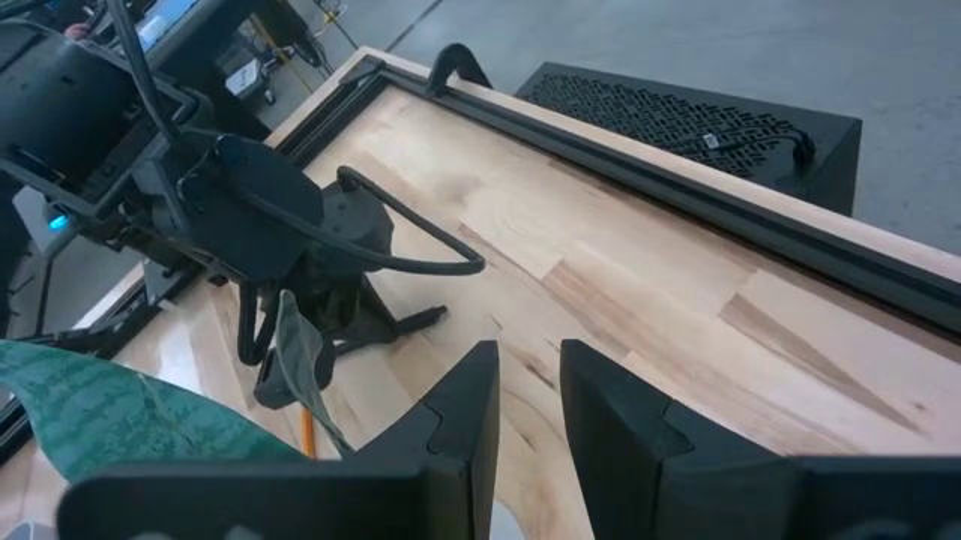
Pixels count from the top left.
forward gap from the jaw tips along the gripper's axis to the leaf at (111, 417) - 4.8 cm
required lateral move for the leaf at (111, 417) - left
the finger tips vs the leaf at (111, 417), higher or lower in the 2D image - higher
